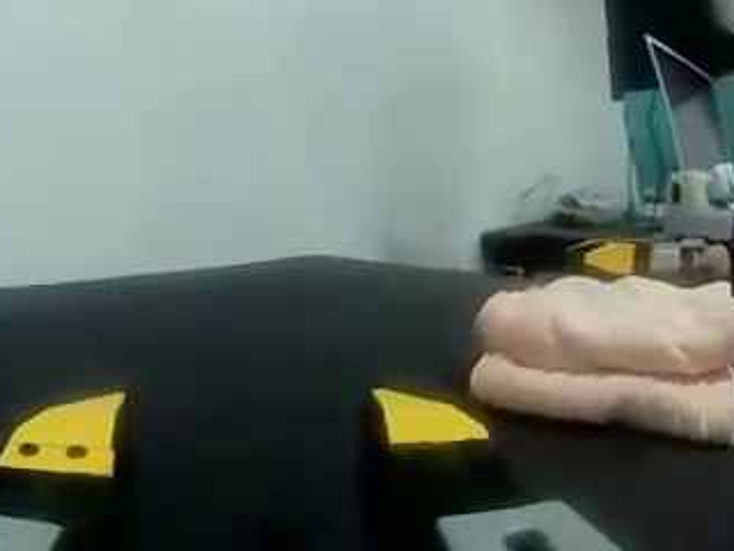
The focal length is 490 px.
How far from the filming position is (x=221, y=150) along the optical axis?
0.692 m

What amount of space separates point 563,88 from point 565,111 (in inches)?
3.99

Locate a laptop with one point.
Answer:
(693, 127)

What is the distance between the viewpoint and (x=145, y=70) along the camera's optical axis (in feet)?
1.865

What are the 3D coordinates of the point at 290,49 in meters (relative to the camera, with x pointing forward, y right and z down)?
(0.766, -0.122, -0.387)

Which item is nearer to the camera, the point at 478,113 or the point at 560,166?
the point at 478,113

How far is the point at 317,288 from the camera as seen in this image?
593 millimetres

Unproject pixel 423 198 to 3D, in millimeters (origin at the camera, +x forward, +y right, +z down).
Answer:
(1134, 135, -176)

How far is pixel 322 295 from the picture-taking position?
56.2 cm

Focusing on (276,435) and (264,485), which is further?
(276,435)

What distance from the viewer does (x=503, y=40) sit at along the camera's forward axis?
142.2 centimetres

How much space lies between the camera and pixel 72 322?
1.204 ft

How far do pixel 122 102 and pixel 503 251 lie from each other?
3.788 feet

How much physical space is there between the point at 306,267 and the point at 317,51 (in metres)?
0.397

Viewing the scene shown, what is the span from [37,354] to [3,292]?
0.221 metres

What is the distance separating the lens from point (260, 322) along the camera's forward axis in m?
0.431

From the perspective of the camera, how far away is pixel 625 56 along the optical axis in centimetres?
103.6

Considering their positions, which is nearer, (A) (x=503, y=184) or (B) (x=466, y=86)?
(B) (x=466, y=86)

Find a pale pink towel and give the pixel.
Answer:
[611, 357]
